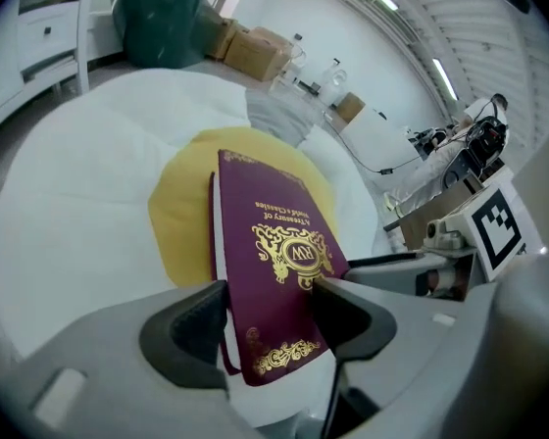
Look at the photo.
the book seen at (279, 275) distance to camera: 99 mm
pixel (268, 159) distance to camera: 277 mm
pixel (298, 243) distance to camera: 119 mm
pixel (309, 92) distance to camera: 2585 mm
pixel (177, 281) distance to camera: 147 mm
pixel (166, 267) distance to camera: 147 mm
